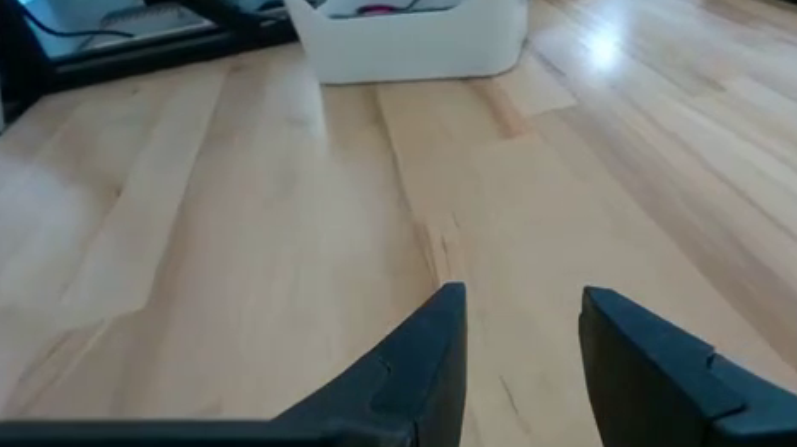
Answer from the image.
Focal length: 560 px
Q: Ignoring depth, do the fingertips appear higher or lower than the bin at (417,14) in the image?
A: In the image, the fingertips appear lower than the bin at (417,14).
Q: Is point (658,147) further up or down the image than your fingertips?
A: Point (658,147) is further up in the image.
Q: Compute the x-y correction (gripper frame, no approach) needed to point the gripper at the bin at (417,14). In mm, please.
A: It's 57 millimetres left and 47 millimetres up in the gripper's frame.
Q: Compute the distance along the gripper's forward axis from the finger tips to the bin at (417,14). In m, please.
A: 0.351 metres from the fingertips.
